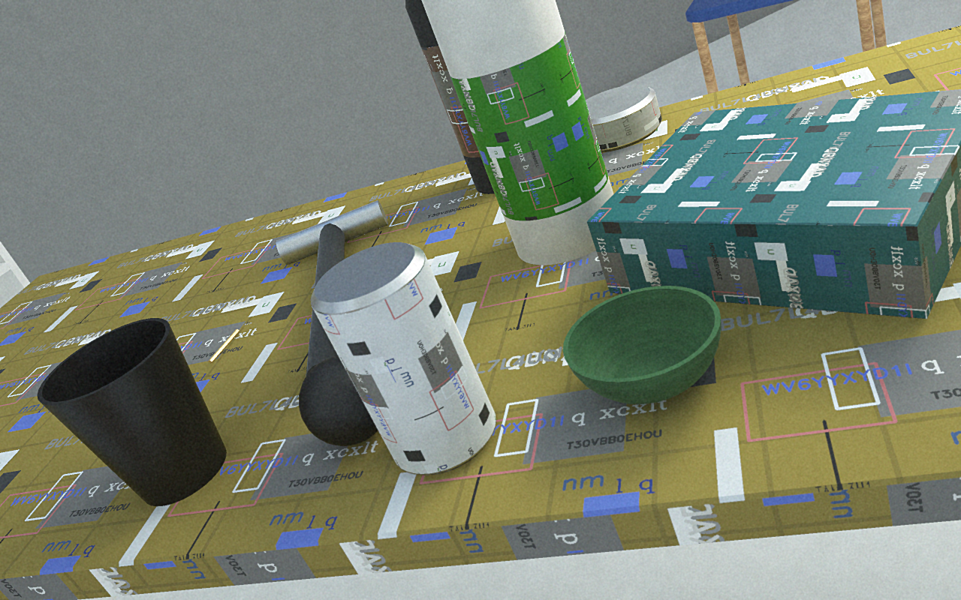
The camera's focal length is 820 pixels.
[request] The cup at <139, 411> from the can at <624, 115>, distance? Give it in cm.
[reply] 49.3 centimeters
[request] What's the camera depth reading for the can at <624, 115>? Give it in cm.
[reply] 76.2 centimeters
[request] Please tell me the depth of the ball at <334, 406> as seen from the camera. Give it in cm.
[reply] 48.9 centimeters
[request] Of the cup at <139, 411> and pixel <811, 56>, which sits deeper in the scene?
[reply] Pixel <811, 56>
[request] depth check: pixel <489, 388> vs pixel <932, 294>, which is farther
[reply] Pixel <489, 388>
[request] What distance separates pixel <382, 218> from the camera? Give it in cm.
[reply] 81.3 centimeters
